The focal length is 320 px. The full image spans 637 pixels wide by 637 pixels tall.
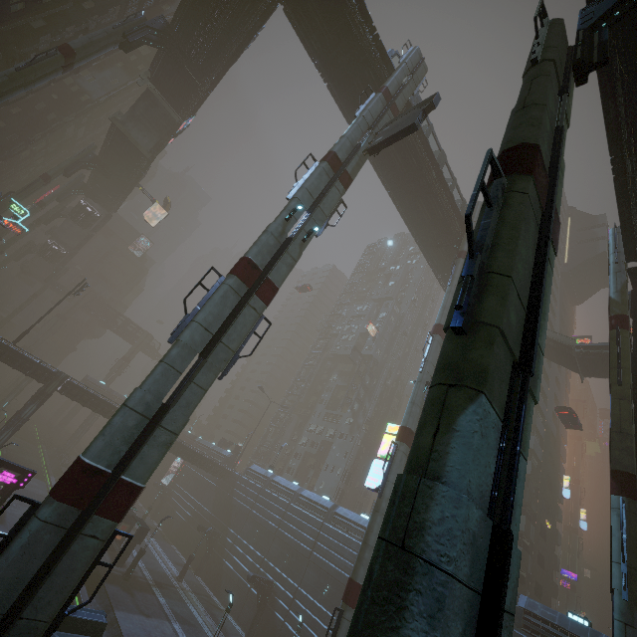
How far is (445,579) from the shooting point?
8.79 feet

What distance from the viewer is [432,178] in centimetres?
3042

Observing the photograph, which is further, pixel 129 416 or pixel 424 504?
pixel 129 416

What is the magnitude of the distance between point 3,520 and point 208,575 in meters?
22.5

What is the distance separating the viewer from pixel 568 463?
6556 centimetres

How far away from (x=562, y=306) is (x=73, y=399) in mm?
74975

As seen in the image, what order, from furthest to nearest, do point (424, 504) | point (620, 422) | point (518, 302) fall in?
point (620, 422) → point (518, 302) → point (424, 504)

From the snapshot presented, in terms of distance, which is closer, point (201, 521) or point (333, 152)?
point (333, 152)

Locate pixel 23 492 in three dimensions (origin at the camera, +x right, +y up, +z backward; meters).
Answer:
(-35.93, -21.15, -38.78)

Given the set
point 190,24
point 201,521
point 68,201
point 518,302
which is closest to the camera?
point 518,302

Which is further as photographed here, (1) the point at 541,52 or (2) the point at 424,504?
(1) the point at 541,52

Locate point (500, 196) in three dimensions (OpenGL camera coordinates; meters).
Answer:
(3.03, 2.03, -5.31)

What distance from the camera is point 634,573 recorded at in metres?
11.9

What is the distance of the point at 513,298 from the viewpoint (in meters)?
4.41

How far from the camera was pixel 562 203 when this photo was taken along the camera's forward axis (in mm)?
62812

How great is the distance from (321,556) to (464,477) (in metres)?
37.0

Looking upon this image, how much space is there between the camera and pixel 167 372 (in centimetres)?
1120

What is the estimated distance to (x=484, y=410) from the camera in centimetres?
355

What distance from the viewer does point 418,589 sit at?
2.66 meters

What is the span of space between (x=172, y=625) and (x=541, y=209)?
37820 millimetres

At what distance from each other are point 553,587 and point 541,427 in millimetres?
19358

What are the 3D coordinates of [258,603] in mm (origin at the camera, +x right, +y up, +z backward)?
(-6035, -28580, -31922)

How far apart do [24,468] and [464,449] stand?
28.8 m
